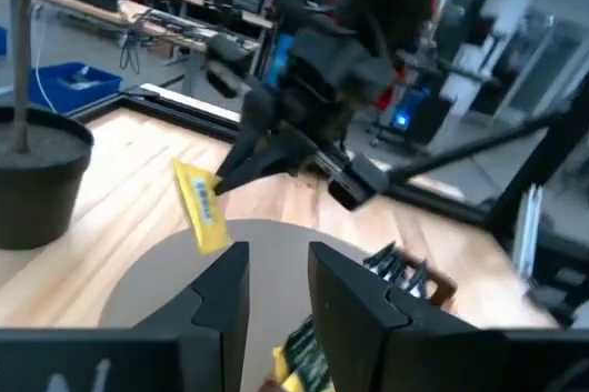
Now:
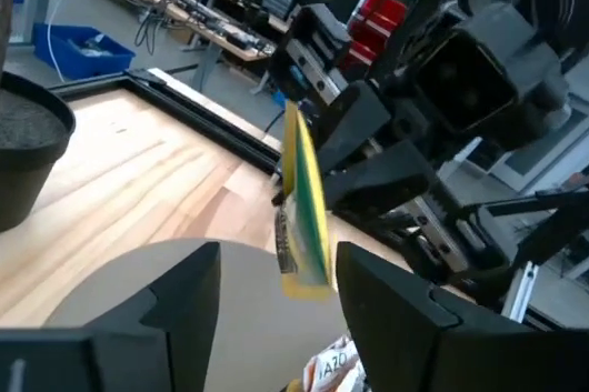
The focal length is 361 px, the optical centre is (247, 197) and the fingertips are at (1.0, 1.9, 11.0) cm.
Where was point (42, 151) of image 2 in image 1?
[72, 164]
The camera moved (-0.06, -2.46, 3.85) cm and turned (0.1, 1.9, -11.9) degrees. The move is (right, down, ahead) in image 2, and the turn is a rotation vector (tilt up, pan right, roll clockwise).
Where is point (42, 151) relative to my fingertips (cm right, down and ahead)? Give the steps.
Match in image 1: (72, 164)
Lens distortion: small
Without the rotation = (72, 164) rotated by (-0.1, -1.9, 11.9) degrees = (68, 127)
Parallax in x = 68 - 42 = 26 px
Pixels from centre = 68 - 247 = -179 px
Depth = (focal length * move right - pixels from centre * move ahead) / parallax = (361 * (-0.06) - (-179) * 3.85) / 26 = (-21.66 - (-689.15)) / 26 = 667.49 / 26 = 25.7 cm
Right of the camera = (x - centre x) * depth / focal length = (42 - 247) * 25.7 / 361 = -14.6 cm
Down from the camera = (y - centre y) * depth / focal length = (151 - 197) * 25.7 / 361 = -3.3 cm
From the fingertips = (right, down, depth) - fingertips = (-14.6, -3.3, 25.7) - (1.0, 1.9, 11.0) = (-15.6, -5.2, 14.7) cm
If I closed now, would that point be between the fingertips? no
